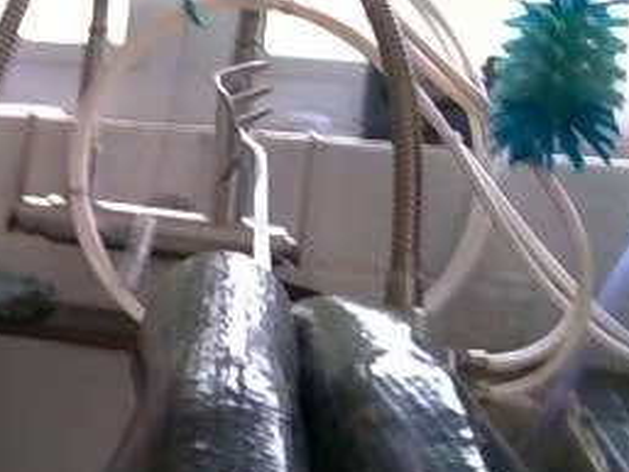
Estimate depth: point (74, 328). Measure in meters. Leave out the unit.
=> 0.608
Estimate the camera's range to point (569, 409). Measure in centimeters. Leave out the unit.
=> 55.0
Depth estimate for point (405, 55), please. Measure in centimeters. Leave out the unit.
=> 48.7
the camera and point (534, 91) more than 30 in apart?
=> nope
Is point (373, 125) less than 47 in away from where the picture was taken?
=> yep
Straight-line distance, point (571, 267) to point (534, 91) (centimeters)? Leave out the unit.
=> 13.6
